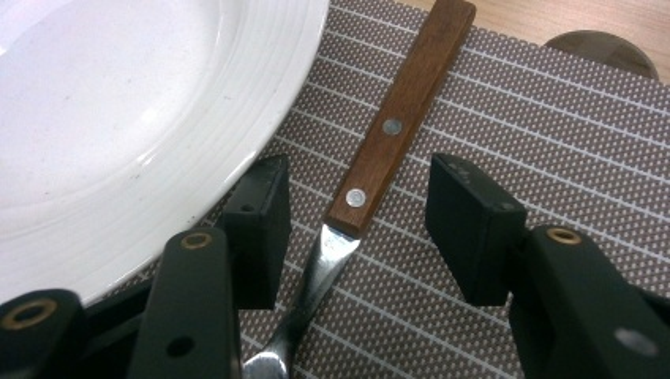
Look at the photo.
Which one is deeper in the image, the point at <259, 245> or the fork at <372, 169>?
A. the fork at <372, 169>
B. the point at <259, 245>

A

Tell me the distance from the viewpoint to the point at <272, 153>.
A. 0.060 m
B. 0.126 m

B

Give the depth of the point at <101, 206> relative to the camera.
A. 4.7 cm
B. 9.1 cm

B

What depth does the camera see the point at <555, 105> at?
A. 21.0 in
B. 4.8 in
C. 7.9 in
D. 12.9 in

B

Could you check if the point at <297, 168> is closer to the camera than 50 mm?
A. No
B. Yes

A

